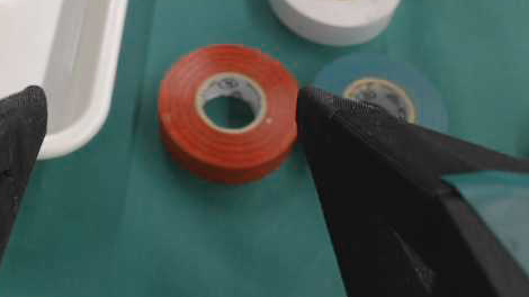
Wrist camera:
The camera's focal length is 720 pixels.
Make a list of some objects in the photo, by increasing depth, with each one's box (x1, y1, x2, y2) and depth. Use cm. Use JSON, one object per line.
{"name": "red tape roll", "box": [159, 45, 298, 184], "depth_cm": 34.6}
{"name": "blue tape roll", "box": [314, 54, 448, 133], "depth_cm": 37.8}

